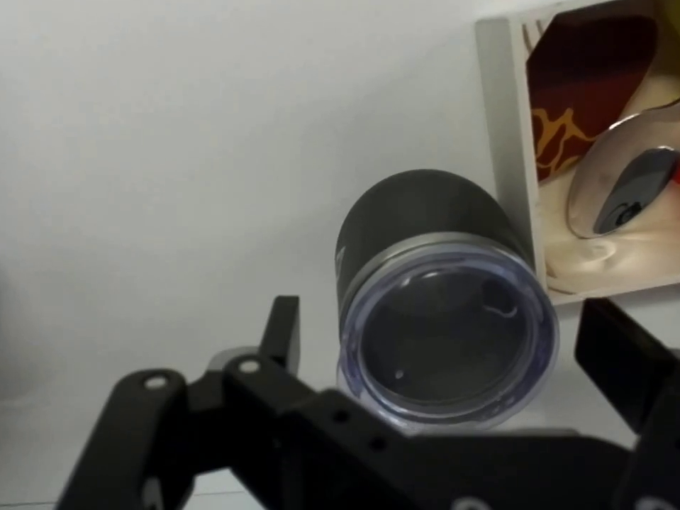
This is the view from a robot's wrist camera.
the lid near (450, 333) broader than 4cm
Yes.
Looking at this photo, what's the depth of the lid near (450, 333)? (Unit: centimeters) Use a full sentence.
The z-distance from the camera to the lid near (450, 333) is 19.6cm.
